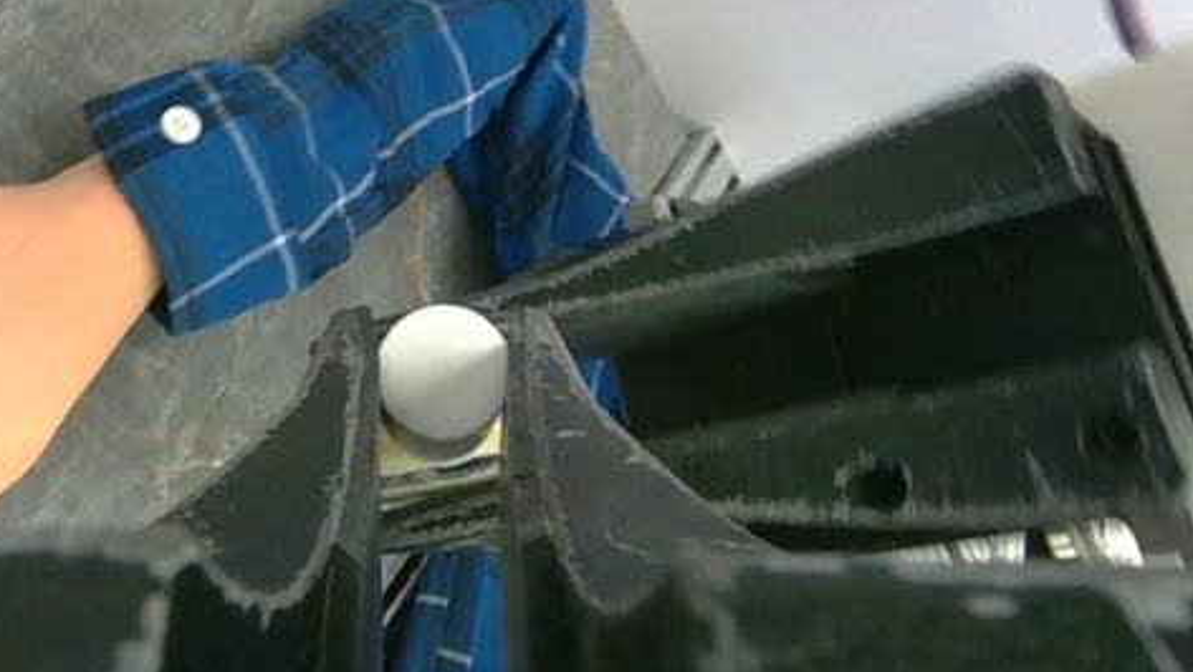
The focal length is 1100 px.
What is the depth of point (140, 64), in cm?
41.5
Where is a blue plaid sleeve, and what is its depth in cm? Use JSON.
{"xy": [264, 155], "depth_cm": 37.2}
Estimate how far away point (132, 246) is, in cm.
33.3
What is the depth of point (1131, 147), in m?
0.18
